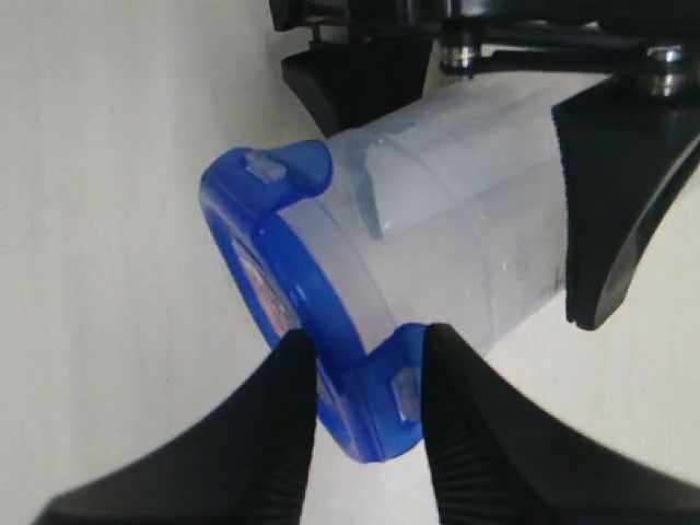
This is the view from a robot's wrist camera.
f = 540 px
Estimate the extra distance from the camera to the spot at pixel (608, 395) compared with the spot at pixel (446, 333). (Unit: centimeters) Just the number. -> 13
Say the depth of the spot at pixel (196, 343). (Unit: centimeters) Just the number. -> 22
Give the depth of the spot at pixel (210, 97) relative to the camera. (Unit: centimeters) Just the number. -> 21
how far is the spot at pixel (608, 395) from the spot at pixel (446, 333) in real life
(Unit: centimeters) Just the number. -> 16
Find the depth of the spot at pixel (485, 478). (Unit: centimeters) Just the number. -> 7
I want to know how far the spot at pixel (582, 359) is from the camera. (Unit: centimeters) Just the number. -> 23
